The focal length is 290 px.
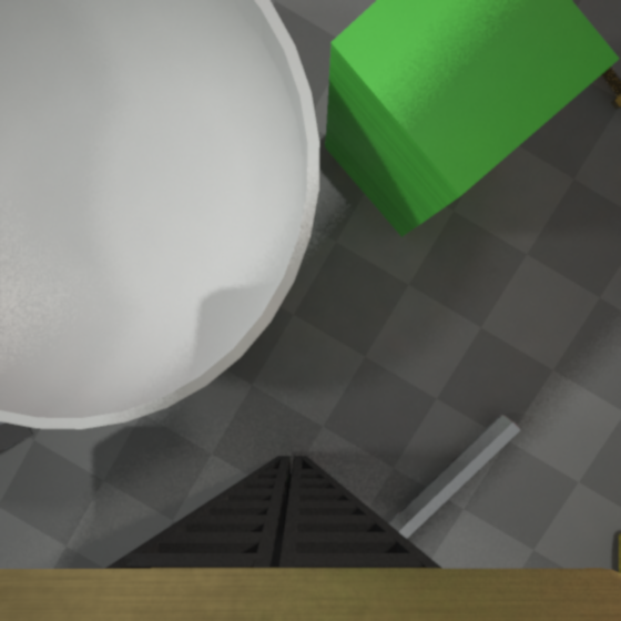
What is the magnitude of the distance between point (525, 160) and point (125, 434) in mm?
194

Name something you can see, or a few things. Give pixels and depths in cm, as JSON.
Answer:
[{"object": "hex key", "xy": [455, 476], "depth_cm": 11.1}, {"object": "block", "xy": [449, 92], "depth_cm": 6.7}, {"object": "bowl", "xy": [144, 199], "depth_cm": 11.1}]

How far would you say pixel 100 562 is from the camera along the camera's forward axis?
12.3 cm

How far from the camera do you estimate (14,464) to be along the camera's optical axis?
12.1 cm

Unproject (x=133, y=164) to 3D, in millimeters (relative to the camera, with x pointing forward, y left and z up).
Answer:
(111, 68, 56)

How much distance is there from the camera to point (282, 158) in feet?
0.308

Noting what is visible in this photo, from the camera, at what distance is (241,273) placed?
10.5 centimetres

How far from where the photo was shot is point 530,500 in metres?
0.118

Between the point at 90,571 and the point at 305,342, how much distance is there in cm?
8.5

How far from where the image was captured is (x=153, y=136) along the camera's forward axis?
0.110m

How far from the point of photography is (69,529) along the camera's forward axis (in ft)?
0.401

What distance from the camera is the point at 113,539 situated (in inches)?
4.80

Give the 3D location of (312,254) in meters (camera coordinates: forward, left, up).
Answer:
(0.115, -0.001, 0.022)
